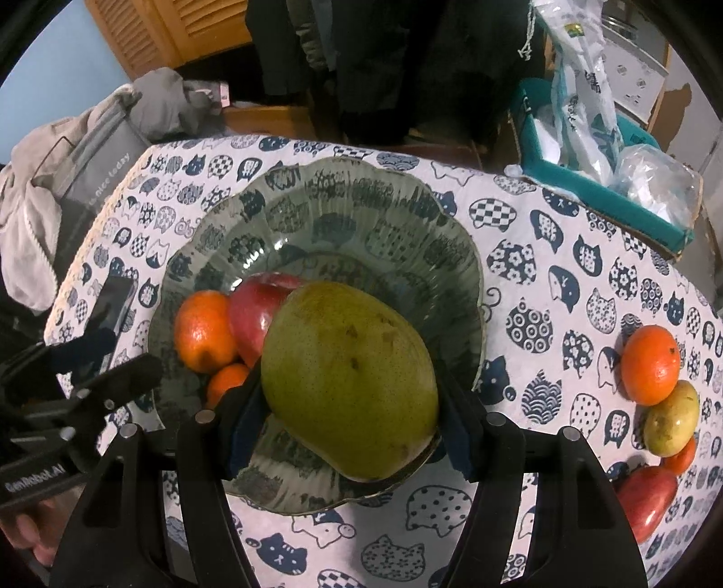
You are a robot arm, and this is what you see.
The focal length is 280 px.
the depth at the green mango at (347, 383) (centimetres)?
8.0

please estimate depth for the cat tablecloth at (532, 281)
Use centimetres.
17.0

how far is it point (260, 171) to point (290, 226)
Use centimetres.
8.5

